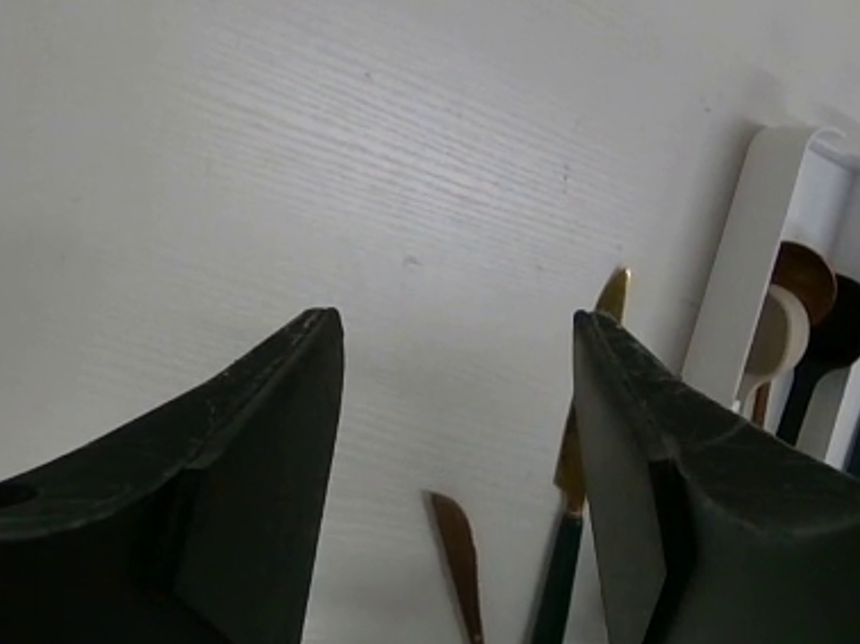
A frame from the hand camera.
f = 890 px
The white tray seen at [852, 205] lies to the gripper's right.
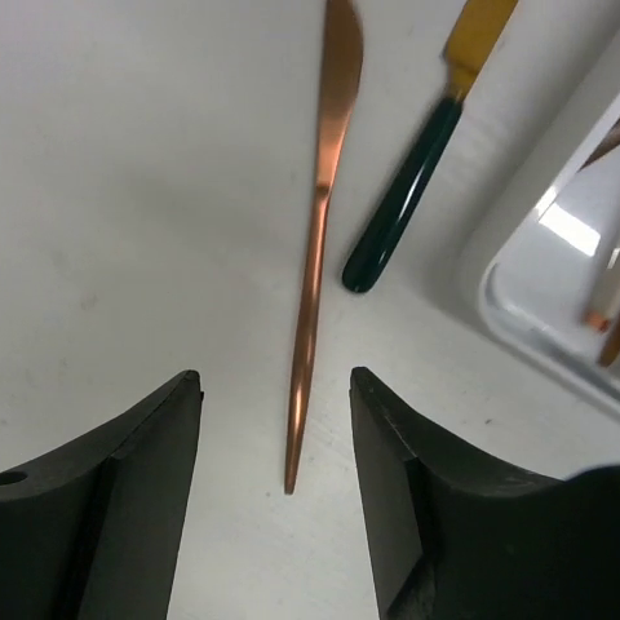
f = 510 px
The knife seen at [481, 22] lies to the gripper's right.
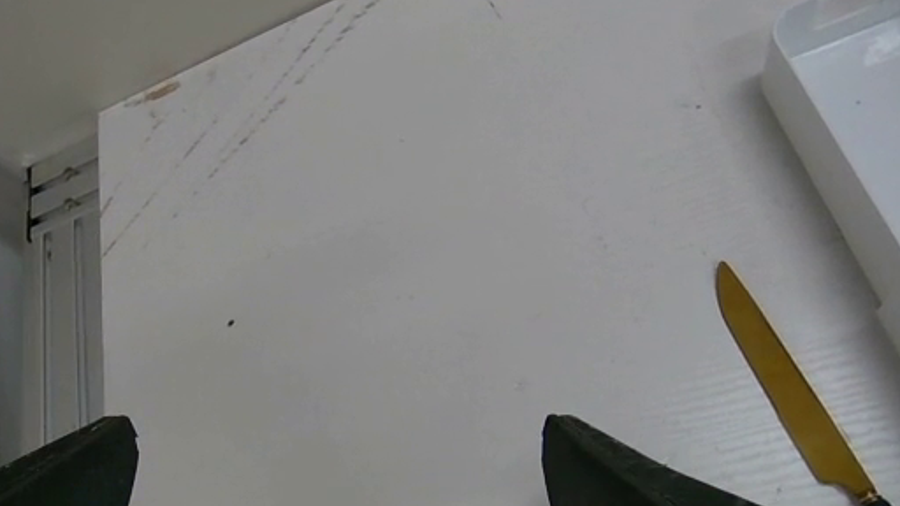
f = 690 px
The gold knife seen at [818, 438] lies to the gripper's right.
